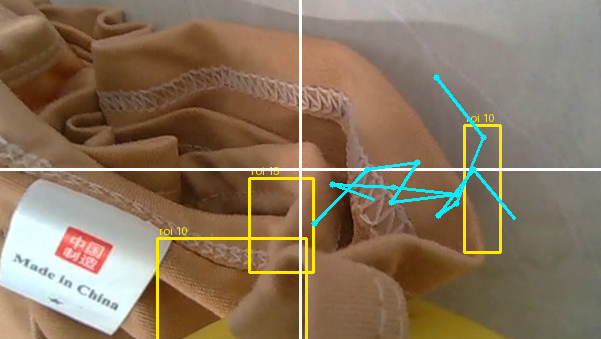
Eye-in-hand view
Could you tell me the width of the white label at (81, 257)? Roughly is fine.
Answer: 1 inch
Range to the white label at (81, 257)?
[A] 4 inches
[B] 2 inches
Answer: [A]
